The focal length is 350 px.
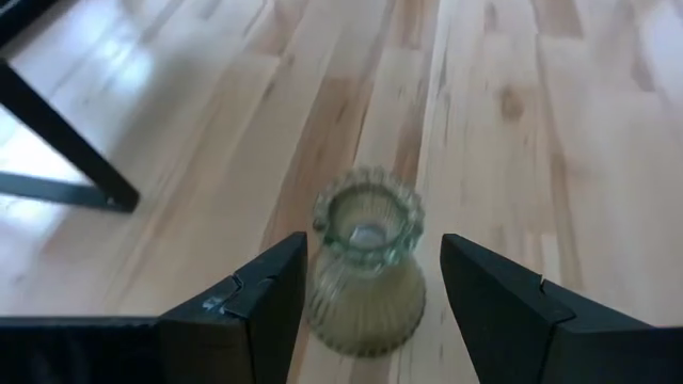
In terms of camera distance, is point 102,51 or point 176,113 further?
point 102,51

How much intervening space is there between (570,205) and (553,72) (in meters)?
0.136

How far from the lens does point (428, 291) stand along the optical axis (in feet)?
0.649

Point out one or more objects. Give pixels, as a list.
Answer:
- ribbed green-grey glass candle holder (365,268)

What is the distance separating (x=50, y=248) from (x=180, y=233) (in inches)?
3.28

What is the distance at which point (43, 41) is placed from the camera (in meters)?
0.341

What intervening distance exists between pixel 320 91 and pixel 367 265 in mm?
206

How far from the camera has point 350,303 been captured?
167mm

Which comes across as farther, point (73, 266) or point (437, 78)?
point (437, 78)

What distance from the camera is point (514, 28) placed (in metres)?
0.328

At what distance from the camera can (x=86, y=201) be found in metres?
0.237

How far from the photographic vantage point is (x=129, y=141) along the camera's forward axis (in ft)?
0.874

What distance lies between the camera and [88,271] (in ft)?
0.690

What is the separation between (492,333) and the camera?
0.077m

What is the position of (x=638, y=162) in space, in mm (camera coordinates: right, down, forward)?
(207, -23, 240)

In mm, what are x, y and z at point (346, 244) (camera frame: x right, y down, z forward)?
(1, 17, 120)

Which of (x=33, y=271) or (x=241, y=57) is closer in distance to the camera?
(x=33, y=271)

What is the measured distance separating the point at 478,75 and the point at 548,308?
10.79 inches
